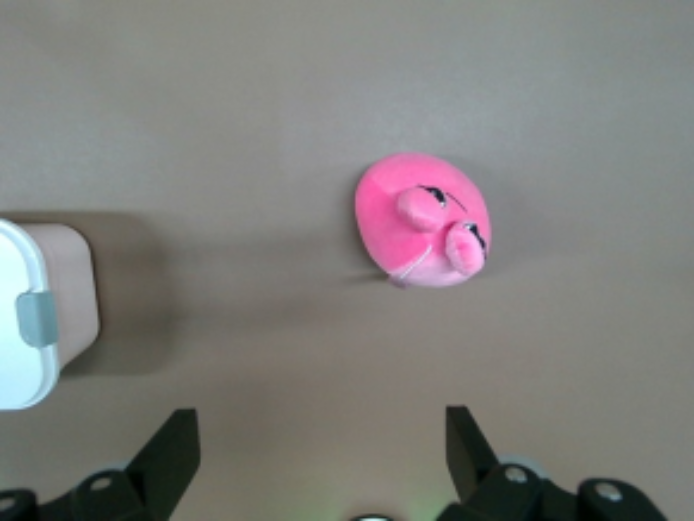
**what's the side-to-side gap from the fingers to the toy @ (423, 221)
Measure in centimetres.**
8.6 centimetres right

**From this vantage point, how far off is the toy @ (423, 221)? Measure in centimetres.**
41.2 centimetres

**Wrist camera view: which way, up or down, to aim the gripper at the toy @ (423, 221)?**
Up

